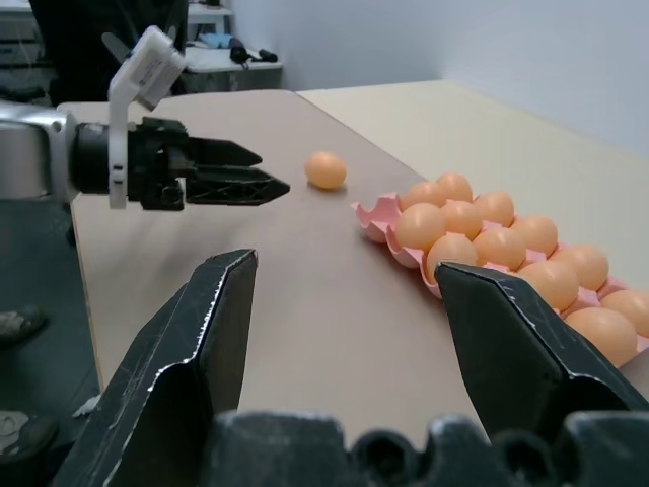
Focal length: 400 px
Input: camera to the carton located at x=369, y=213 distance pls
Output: 38.8cm.
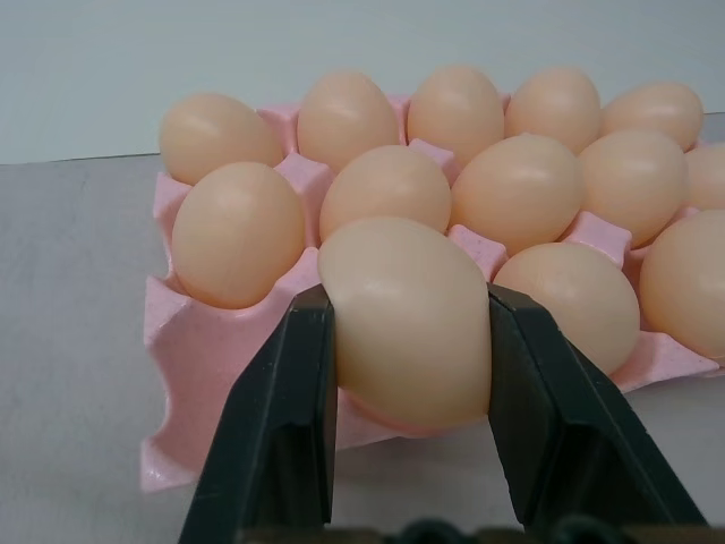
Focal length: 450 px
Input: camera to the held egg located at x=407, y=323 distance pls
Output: 8.3cm.
